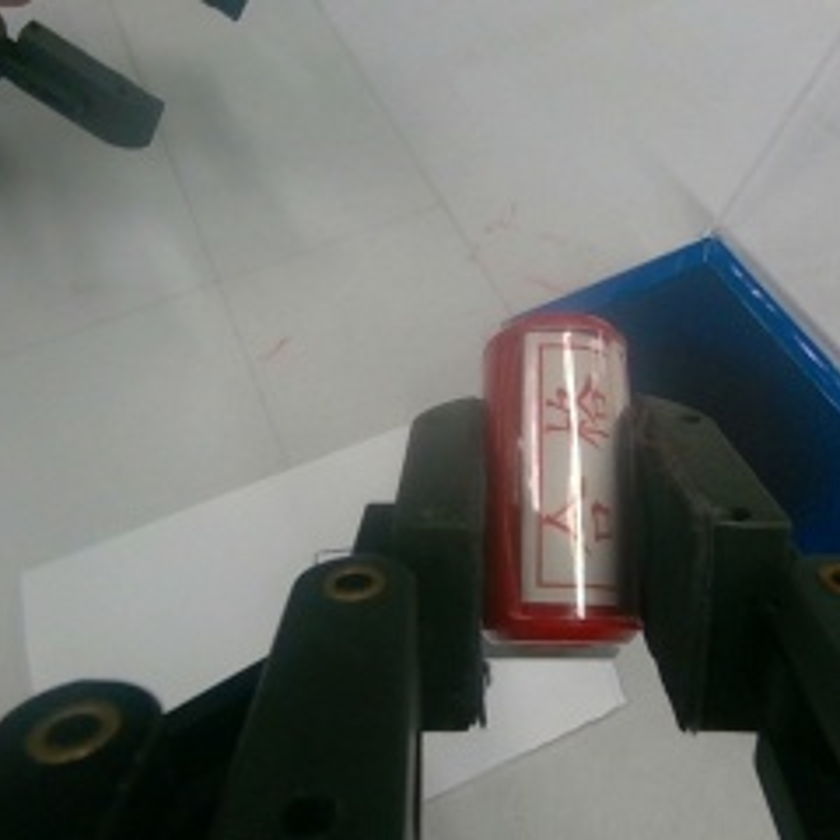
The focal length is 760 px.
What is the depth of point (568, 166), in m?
0.310
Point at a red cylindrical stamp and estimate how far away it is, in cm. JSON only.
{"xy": [558, 593], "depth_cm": 8.8}
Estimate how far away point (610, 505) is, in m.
0.092
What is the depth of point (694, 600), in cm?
7.5
